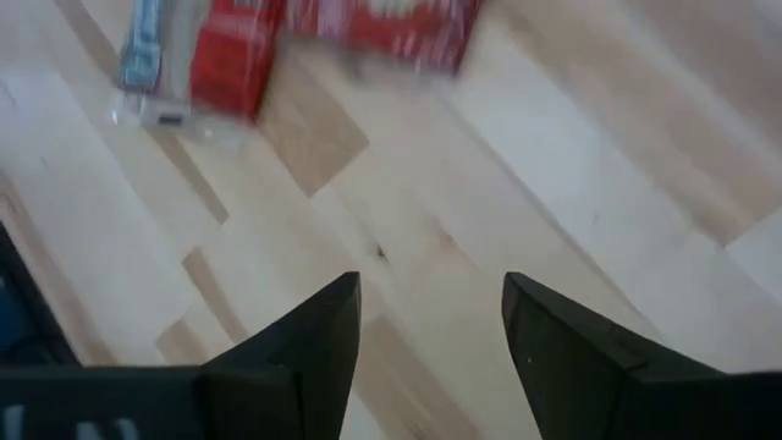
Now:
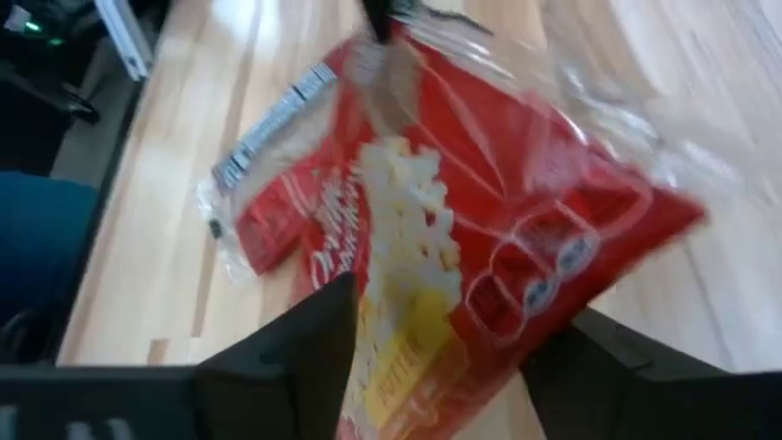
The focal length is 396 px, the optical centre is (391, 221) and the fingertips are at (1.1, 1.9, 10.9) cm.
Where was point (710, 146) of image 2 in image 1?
out of view
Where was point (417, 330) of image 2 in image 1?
out of view
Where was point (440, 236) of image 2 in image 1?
out of view
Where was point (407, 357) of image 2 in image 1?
out of view
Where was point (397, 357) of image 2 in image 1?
out of view
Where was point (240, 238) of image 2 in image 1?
[208, 104]
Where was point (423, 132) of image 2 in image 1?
out of view
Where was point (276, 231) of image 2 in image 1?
[243, 67]
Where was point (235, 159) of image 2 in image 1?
[138, 50]
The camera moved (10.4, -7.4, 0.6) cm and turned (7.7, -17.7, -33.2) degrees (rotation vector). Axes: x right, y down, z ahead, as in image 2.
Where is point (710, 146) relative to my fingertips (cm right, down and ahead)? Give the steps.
Same point in image 1: out of view, so can't triangulate
Estimated depth ≈ 16.2 cm
Right of the camera ≈ 13.3 cm
Down from the camera ≈ -3.1 cm
Offset = (right, down, depth) − fingertips = (13.3, -3.1, 16.2) − (1.1, 1.9, 10.9) = (12.2, -5.0, 5.3) cm
Would closing now pinch that exact spot? no
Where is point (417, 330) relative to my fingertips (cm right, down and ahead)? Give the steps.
Same point in image 1: out of view, so can't triangulate
Estimated depth ≈ 9.8 cm
Right of the camera = (x − centre x) × depth ÷ focal length = (417 − 391) × 9.8 ÷ 396 = 0.6 cm
Down from the camera = (y − centre y) × depth ÷ focal length = (330 − 221) × 9.8 ÷ 396 = 2.7 cm
Offset = (right, down, depth) − fingertips = (0.6, 2.7, 9.8) − (1.1, 1.9, 10.9) = (-0.5, 0.8, -1.1) cm
Would closing now pinch that exact spot? yes
